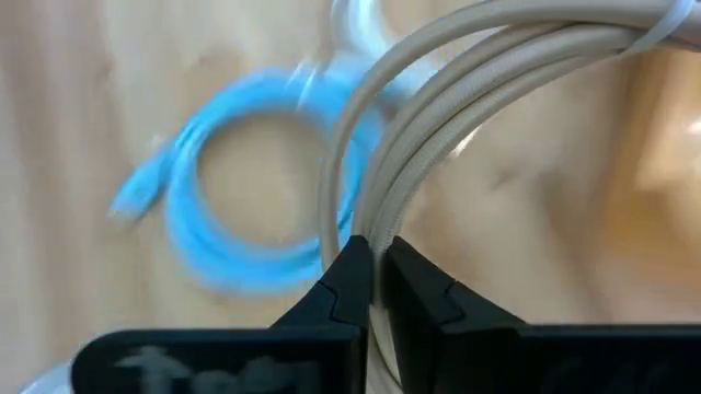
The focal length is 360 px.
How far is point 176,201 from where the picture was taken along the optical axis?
22.4 centimetres

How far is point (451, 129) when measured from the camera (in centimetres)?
9.2

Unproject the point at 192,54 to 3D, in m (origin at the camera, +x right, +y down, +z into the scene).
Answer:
(-0.112, -0.101, 0.254)

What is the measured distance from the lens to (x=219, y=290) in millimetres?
220

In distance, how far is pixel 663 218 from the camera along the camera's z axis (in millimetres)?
224

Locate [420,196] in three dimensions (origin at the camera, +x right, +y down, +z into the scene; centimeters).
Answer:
(4.7, 0.1, 23.3)

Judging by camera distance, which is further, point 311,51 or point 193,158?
point 311,51

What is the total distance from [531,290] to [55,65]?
1.175 ft

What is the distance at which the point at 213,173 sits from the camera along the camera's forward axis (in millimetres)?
236

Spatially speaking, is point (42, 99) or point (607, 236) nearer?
point (607, 236)

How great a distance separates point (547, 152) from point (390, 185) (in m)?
0.186

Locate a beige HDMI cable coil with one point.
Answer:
(494,44)

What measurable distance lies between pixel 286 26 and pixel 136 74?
112 mm

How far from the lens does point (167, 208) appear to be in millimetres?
227

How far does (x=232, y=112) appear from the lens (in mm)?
234

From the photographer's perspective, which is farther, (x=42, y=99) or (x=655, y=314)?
(x=42, y=99)

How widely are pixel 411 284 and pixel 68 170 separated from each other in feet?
0.847

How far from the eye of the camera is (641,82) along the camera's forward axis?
242 mm

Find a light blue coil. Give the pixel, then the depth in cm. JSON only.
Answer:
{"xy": [237, 208], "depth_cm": 23.1}
